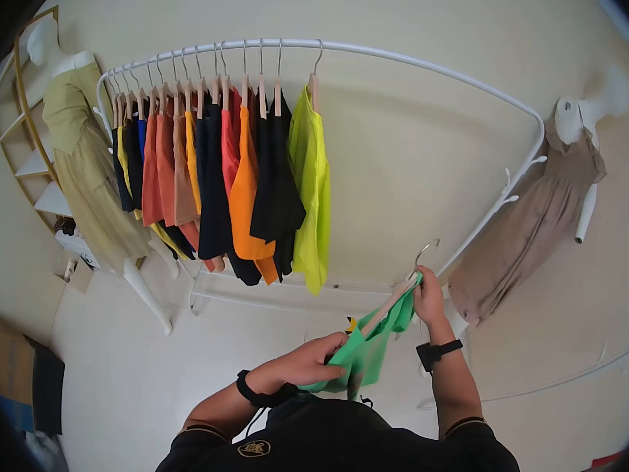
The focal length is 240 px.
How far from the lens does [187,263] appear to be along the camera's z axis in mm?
1297

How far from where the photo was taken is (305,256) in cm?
63.1

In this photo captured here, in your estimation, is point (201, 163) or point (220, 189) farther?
point (220, 189)

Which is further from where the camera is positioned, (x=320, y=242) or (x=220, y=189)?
(x=320, y=242)

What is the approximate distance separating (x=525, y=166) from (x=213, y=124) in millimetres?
853

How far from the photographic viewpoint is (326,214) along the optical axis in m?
0.530

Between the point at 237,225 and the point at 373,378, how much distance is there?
0.758m

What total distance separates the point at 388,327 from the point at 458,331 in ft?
2.142

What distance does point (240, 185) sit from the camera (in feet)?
1.480

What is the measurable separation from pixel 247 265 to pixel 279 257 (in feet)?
0.533

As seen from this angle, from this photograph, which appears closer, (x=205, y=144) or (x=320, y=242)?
(x=205, y=144)

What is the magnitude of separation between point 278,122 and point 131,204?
0.468 metres

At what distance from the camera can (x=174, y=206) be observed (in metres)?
0.475

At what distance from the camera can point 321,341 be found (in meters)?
0.335

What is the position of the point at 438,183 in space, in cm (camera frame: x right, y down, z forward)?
(59.1, -24.8, 103.1)

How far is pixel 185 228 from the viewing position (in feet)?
2.085

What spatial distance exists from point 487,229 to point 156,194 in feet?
3.887

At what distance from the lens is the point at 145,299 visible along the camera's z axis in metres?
1.161

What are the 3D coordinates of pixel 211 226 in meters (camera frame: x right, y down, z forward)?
(-0.227, -0.019, 0.499)

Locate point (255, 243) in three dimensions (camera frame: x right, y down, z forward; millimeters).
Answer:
(-139, 18, 563)

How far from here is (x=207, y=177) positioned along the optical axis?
440mm
